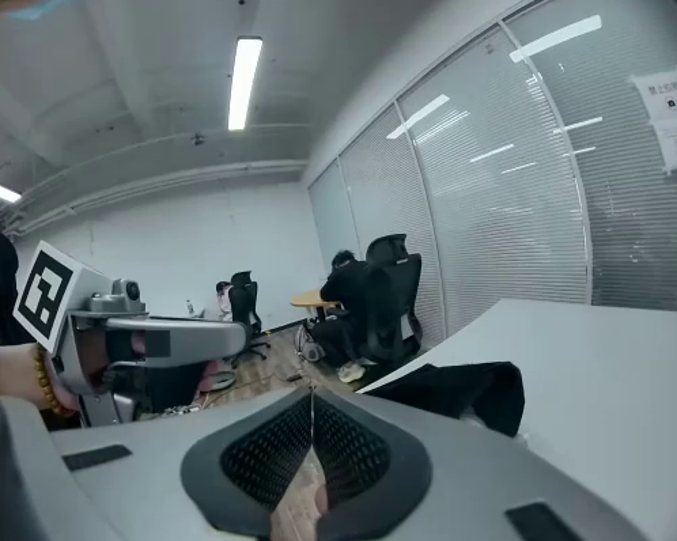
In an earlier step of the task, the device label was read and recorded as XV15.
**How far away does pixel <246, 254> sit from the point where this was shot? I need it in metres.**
3.21 m

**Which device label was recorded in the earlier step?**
XV15

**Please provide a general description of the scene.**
The photo shows an indoor office-like room with white walls, a wooden-toned floor and a row of glass partitions with blinds on the right. People are seated on black office chairs in the background, near a small light-brown table. In the foreground, a gripper with black perforated fingers is beside a white tabletop holding a black fabric item, while a hand on the left holds another grey device bearing a black-and-white square marker.

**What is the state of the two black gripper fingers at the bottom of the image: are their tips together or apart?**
Tips together

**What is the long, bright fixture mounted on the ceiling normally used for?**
It is normally used to illuminate the room.

